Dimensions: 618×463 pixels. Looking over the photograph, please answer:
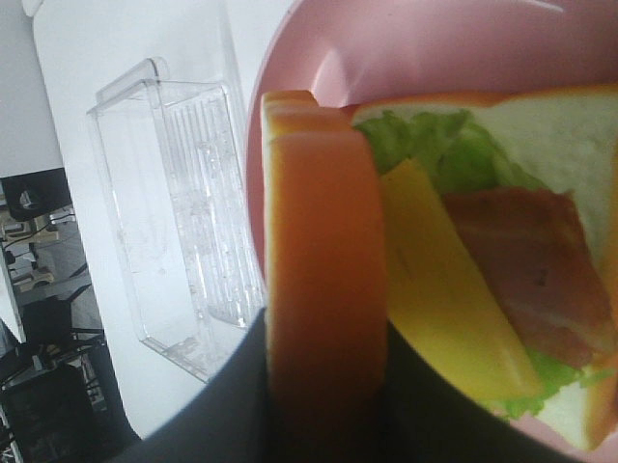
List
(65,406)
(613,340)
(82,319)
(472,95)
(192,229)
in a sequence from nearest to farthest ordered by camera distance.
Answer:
(613,340)
(472,95)
(192,229)
(65,406)
(82,319)

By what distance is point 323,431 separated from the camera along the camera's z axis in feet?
0.250

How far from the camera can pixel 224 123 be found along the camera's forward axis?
12.06 inches

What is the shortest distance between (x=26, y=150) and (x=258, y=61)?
0.510m

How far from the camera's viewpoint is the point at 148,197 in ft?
1.302

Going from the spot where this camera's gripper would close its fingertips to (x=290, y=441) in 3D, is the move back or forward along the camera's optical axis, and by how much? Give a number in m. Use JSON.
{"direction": "back", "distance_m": 0.044}

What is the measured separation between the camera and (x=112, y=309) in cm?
63.8

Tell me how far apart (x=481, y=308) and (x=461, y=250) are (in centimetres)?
1.8

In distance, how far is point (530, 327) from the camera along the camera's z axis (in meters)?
0.136

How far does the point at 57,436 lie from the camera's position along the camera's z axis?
263.1 centimetres

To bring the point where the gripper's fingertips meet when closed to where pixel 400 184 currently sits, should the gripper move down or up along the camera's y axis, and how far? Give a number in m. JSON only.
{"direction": "up", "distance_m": 0.041}

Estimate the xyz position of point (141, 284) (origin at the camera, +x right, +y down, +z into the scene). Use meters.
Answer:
(-0.136, 0.057, 0.394)

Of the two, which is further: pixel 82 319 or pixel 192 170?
pixel 82 319

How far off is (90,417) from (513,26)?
3065 mm

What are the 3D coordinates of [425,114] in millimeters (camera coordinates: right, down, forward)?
(38, -33, 159)

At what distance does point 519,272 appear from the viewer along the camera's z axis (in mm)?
133

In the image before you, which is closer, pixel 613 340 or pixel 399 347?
pixel 399 347

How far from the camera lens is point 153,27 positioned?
35.7cm

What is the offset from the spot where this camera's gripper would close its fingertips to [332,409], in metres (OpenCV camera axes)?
(0.004, 0.000, -0.044)

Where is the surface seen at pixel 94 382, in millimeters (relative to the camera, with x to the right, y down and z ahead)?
(-1090, 858, 2476)

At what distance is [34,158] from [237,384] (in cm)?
67.9

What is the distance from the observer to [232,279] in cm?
34.6

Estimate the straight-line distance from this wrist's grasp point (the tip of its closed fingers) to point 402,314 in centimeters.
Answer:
6.1

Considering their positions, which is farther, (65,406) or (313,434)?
(65,406)

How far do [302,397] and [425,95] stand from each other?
12.2 centimetres

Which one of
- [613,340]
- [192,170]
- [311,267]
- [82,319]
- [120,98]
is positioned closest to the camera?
[311,267]

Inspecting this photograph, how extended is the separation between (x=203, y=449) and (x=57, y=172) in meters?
1.515
